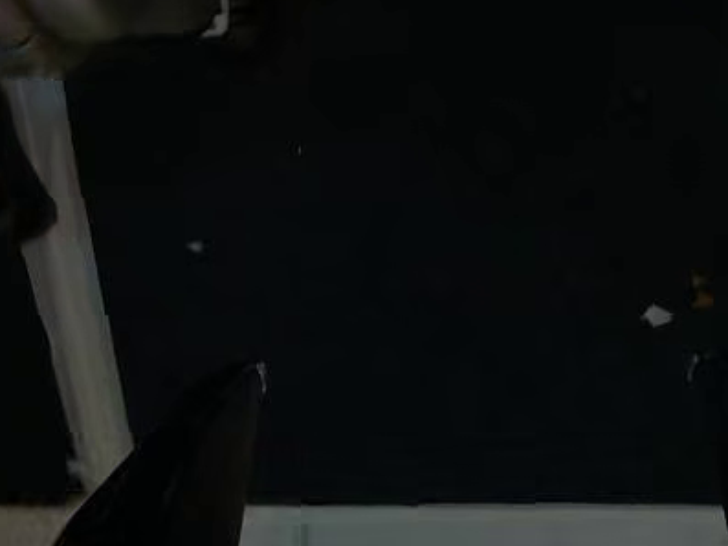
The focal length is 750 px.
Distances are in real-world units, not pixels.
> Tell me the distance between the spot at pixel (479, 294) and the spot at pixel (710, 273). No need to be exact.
8 inches
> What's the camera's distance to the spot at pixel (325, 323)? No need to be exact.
25 inches
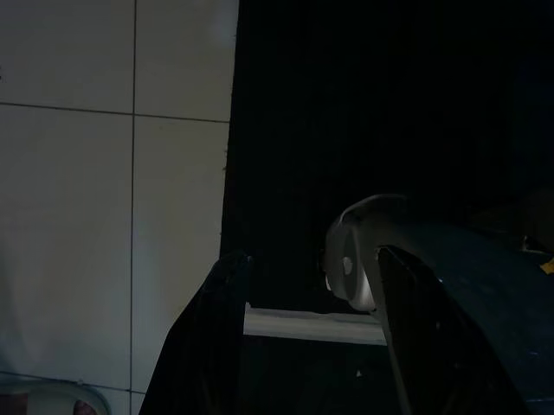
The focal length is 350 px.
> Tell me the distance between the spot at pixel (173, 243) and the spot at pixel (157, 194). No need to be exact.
4 inches
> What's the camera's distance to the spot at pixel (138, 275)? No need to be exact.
26 inches
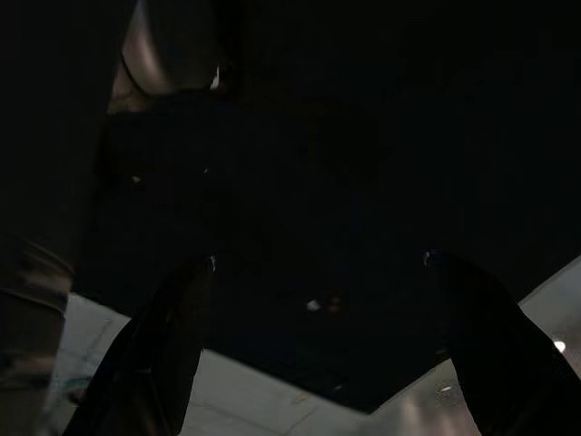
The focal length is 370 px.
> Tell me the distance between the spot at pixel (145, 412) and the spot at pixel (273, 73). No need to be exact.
20 inches
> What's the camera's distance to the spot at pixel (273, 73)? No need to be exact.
21 inches
